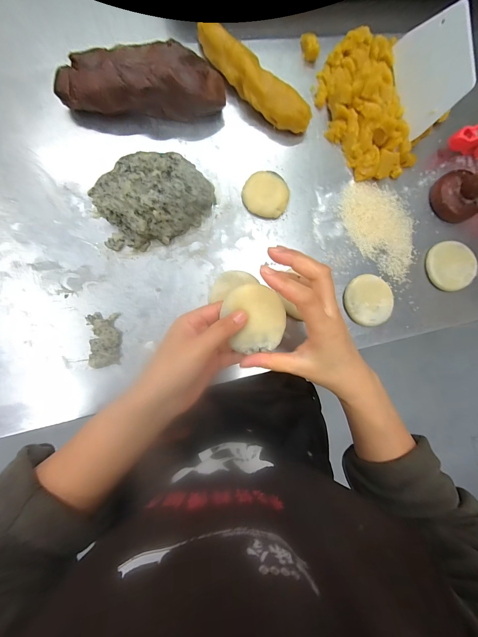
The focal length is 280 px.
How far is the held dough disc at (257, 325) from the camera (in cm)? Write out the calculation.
Edges: (252, 283), (252, 354)
True span ≈ 6.7 cm
Span in the image = 354 − 283 = 71 px
Distance = focal length × true span ÷ span in the image = 280 × 6.7 ÷ 71 = 26.4 cm
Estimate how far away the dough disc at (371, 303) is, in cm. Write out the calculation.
Edges: (368, 274), (368, 327)
True span ≈ 7.1 cm
Span in the image = 327 − 274 = 53 px
Distance = focal length × true span ÷ span in the image = 280 × 7.1 ÷ 53 = 37.5 cm
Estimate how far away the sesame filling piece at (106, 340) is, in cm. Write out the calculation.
Edges: (98, 312), (101, 368)
True span ≈ 6.8 cm
Span in the image = √((101 − 98)² + (368 − 312)²) = 56 px
Distance = focal length × true span ÷ span in the image = 280 × 6.8 ÷ 56 = 34.0 cm
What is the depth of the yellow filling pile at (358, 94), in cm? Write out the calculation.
Edges: (350, 31), (375, 180)
True span ≈ 20.4 cm
Span in the image = √((375 − 350)² + (180 − 31)²) = 151 px
Distance = focal length × true span ÷ span in the image = 280 × 20.4 ÷ 151 = 37.8 cm
